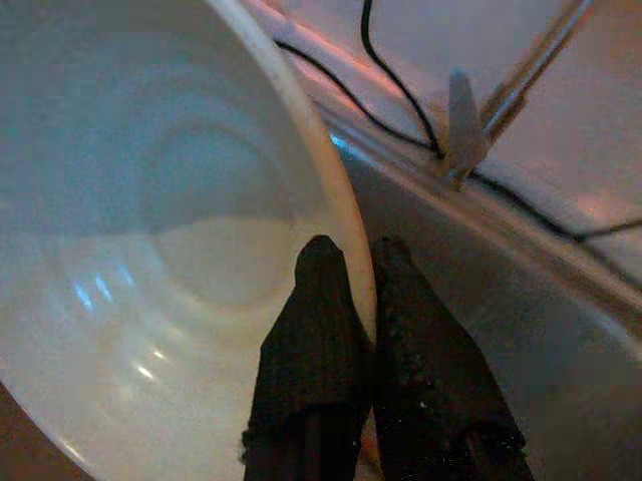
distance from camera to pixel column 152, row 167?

about 13.9cm

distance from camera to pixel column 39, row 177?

about 14.3cm

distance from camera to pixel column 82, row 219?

about 15.4cm

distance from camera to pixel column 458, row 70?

about 34.8cm

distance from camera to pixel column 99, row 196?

about 15.0cm

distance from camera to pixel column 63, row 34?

about 11.1cm

